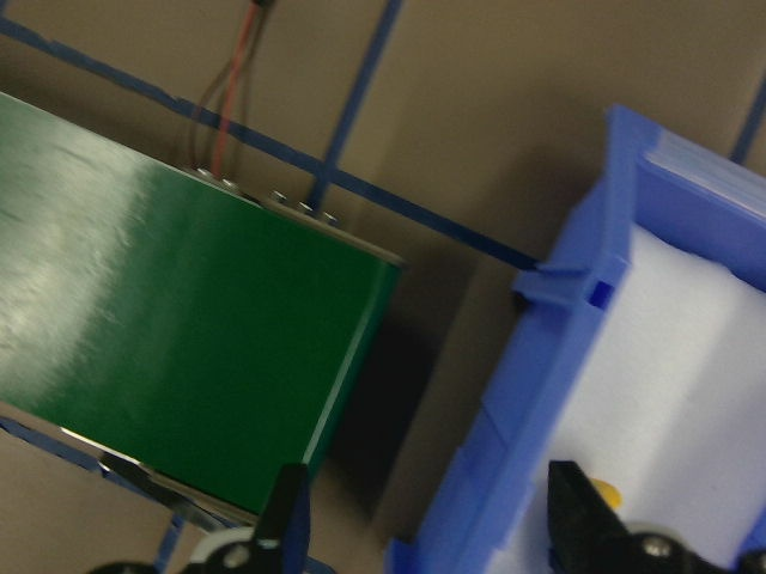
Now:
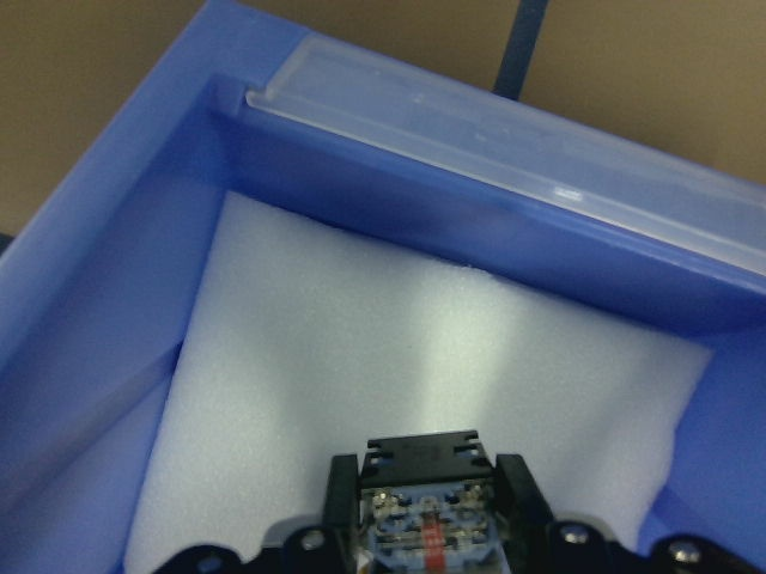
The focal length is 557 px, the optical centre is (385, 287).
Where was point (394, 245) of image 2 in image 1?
[674, 244]
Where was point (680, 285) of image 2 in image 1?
out of view
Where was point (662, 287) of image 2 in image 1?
out of view
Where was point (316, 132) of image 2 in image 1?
[679, 175]
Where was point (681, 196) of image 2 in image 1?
out of view
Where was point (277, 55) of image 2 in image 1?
[656, 137]
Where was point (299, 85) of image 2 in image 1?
[671, 153]
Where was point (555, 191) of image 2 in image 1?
out of view
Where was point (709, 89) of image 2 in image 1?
out of view
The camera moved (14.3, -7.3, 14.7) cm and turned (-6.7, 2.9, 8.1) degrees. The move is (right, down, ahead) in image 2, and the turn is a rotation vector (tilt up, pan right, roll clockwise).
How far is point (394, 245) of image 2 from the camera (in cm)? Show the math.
Match in image 1: (674, 244)
Lens distortion: small
With the camera's turn undone = (674, 244) rotated by (6.7, -2.9, -8.1) degrees = (631, 141)
Parallax in x = 631 - 394 = 237 px
Pixels from centre = 631 - 385 = 246 px
Depth = (focal length * move right - pixels from centre * move ahead) / parallax = (557 * 14.3 - 246 * 14.7) / 237 = (7965.1 - 3616.2) / 237 = 4348.9 / 237 = 18.3 cm
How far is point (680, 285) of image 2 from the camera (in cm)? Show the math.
Match in image 1: out of view, so can't triangulate
Estimated depth ~ 16.3 cm
